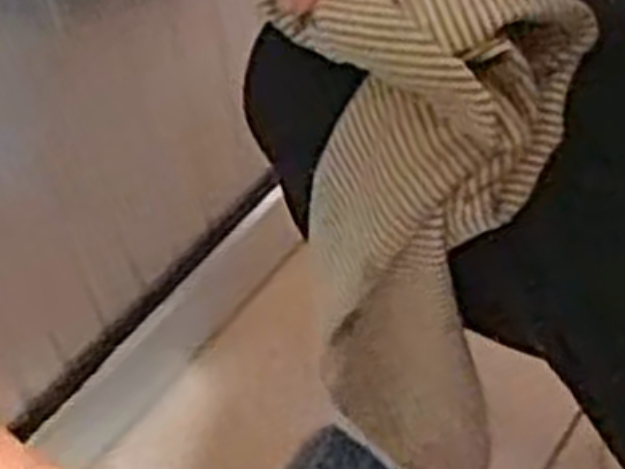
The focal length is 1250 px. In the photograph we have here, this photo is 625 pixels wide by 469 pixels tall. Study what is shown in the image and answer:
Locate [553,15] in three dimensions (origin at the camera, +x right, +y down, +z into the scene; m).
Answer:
(0.093, -0.085, 0.476)

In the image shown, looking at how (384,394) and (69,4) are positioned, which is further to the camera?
(384,394)

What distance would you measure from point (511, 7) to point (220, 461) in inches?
16.71

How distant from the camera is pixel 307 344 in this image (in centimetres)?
84.1

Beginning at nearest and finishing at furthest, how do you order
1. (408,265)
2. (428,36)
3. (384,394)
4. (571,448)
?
(428,36) < (408,265) < (384,394) < (571,448)

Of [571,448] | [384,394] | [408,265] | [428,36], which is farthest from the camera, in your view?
[571,448]

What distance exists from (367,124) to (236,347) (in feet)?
1.163

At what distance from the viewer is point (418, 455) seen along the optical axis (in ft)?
2.197

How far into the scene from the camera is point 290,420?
0.821 m

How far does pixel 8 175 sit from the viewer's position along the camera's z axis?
22.91 inches

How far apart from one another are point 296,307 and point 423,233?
35.2 cm

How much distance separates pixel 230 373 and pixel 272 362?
29 mm

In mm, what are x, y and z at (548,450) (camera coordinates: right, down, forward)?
(149, 136, 783)

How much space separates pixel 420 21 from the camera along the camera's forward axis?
46.2cm

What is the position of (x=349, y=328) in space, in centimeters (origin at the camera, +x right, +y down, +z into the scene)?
(1.7, 4.3, 56.6)

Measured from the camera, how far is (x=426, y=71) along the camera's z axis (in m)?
0.472

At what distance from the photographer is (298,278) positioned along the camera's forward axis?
0.852 metres

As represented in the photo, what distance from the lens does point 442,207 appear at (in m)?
0.495

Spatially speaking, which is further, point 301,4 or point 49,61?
point 49,61

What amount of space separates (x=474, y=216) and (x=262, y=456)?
0.352 metres

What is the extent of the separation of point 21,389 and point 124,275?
0.085 m

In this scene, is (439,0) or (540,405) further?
(540,405)

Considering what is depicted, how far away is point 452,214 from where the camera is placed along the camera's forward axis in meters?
0.497
